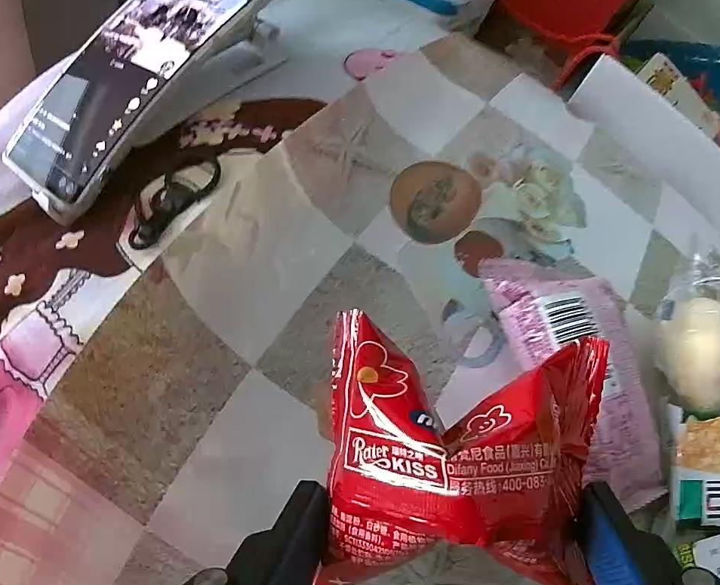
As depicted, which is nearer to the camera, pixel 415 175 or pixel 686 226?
pixel 415 175

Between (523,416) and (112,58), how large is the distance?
0.758 ft

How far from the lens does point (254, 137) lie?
0.688 feet

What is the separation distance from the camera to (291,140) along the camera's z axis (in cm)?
17.7

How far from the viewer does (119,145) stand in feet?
0.57

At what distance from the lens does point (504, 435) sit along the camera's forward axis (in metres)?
0.09

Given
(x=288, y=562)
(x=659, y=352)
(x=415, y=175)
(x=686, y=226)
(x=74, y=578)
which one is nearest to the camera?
(x=288, y=562)

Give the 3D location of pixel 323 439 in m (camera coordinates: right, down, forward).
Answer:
(-0.013, 0.050, 0.153)

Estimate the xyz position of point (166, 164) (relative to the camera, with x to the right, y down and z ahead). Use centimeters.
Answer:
(-9.0, -6.1, 19.6)

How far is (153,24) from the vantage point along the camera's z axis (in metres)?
0.18

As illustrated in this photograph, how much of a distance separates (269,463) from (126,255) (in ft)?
0.33

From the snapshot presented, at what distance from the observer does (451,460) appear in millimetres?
84

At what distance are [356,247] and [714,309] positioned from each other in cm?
15.8

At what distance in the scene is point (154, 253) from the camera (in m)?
0.17

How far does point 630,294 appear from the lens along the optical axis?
0.21 metres

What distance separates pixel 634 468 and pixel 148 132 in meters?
0.25

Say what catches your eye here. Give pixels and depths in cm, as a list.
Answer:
- red packet [451,455]: 8.4 cm
- stand [253,50]: 24.1 cm
- checked cloth [210,365]: 15.2 cm

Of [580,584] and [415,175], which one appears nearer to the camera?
[580,584]
